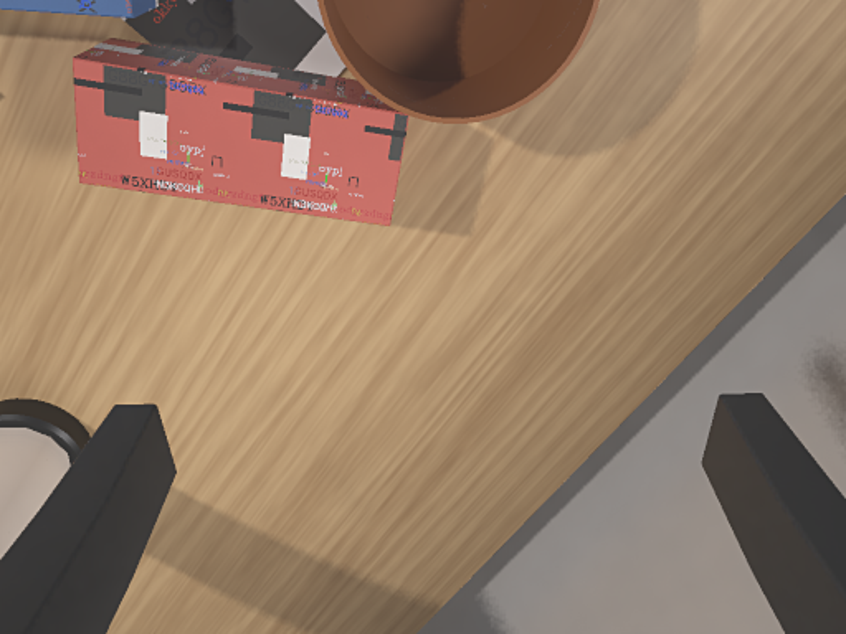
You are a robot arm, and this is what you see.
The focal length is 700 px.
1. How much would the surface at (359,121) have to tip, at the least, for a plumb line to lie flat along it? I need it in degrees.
90
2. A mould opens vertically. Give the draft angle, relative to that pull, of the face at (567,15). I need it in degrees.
0
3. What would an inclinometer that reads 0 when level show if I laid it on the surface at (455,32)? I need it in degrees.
0
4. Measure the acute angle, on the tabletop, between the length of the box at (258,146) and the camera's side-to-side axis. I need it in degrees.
11
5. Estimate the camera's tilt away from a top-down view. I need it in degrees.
30
